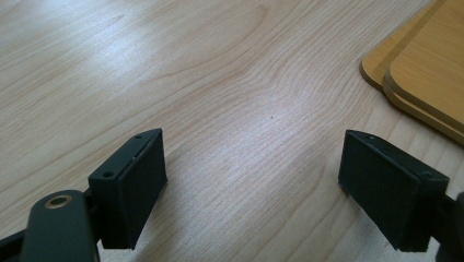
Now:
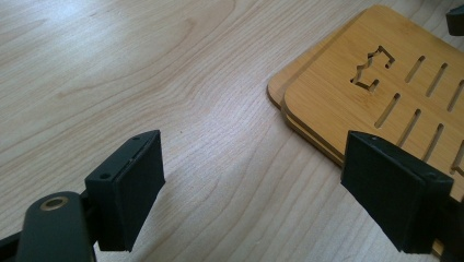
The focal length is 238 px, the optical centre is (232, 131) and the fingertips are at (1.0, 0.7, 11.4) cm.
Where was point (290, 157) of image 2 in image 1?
[404, 143]
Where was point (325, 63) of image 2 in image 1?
[431, 36]
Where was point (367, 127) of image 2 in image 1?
out of view
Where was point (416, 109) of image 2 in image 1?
out of view
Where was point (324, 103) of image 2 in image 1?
[440, 78]
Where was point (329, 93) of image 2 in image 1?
[444, 67]
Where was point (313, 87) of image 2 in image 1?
[421, 62]
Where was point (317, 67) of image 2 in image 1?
[423, 40]
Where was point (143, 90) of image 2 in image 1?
[225, 75]
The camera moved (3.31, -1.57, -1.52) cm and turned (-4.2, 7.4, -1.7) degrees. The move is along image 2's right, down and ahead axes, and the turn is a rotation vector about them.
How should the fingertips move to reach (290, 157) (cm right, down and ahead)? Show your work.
In image 1: (404, 143)
Lens distortion: small
Without the rotation = (404, 143) rotated by (4.2, -7.4, 1.7) degrees = (361, 130)
Parallax in x = 361 - 290 = 71 px
Pixels from centre = 361 - 232 = 129 px
Depth = (focal length · move right - pixels from centre · move ahead) / parallax = (238 · 3.31 - 129 · (-1.52)) / 71 = (787.78 - (-196.08)) / 71 = 983.86 / 71 = 13.9 cm
Right of the camera = (x - centre x) · depth / focal length = (290 - 232) · 13.9 / 238 = 3.4 cm
Down from the camera = (y - centre y) · depth / focal length = (157 - 131) · 13.9 / 238 = 1.5 cm
From the fingertips = (right, down, depth) - fingertips = (3.4, 1.5, 13.9) - (1.0, 0.7, 11.4) = (2.4, 0.8, 2.5) cm
Between the fingers? no
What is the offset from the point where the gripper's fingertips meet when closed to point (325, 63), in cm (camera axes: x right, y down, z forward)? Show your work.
In image 1: (431, 36)
Lens distortion: small
Without the rotation = (431, 36) rotated by (4.2, -7.4, 1.7) degrees = (391, 30)
Parallax in x = 391 - 325 = 66 px
Pixels from centre = 391 - 232 = 159 px
Depth = (focal length · move right - pixels from centre · move ahead) / parallax = (238 · 3.31 - 159 · (-1.52)) / 66 = (787.78 - (-241.68)) / 66 = 1029.46 / 66 = 15.6 cm
Right of the camera = (x - centre x) · depth / focal length = (325 - 232) · 15.6 / 238 = 6.1 cm
Down from the camera = (y - centre y) · depth / focal length = (63 - 131) · 15.6 / 238 = -4.5 cm
From the fingertips = (right, down, depth) - fingertips = (6.1, -4.5, 15.6) - (1.0, 0.7, 11.4) = (5.1, -5.2, 4.2) cm
Between the fingers? no
